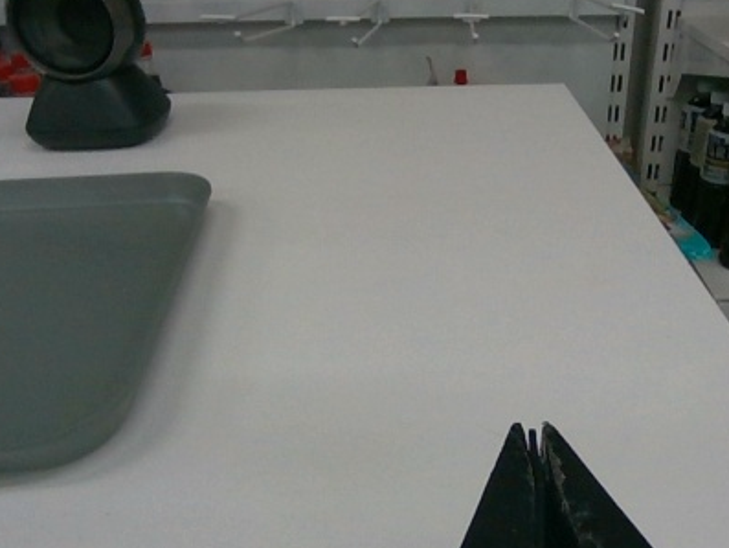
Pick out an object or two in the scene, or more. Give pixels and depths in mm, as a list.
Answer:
- checkout [412,287]: 380 mm

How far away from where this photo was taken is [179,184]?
1.568 ft

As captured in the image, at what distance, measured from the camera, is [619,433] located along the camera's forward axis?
27.1 centimetres

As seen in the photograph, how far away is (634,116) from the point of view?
1174 millimetres

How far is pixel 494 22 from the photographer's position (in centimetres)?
112.2

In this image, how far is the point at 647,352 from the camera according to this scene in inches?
12.32

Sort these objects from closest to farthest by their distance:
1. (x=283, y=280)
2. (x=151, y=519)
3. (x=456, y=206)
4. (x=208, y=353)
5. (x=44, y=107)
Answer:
(x=151, y=519) < (x=208, y=353) < (x=283, y=280) < (x=456, y=206) < (x=44, y=107)

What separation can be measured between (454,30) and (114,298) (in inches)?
35.05

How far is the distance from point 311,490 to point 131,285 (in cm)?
17.9

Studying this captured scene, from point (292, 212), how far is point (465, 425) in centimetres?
22.9

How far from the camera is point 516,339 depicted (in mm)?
332

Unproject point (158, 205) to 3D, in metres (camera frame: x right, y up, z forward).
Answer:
(-0.126, 0.043, 0.474)

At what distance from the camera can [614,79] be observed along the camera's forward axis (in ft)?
3.767

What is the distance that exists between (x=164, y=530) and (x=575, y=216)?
30.1 centimetres

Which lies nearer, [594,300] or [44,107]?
[594,300]

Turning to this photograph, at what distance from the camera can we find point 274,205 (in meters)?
0.482

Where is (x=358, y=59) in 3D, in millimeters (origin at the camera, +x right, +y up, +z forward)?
(-7, 340, 1171)

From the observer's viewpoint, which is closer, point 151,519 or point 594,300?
point 151,519
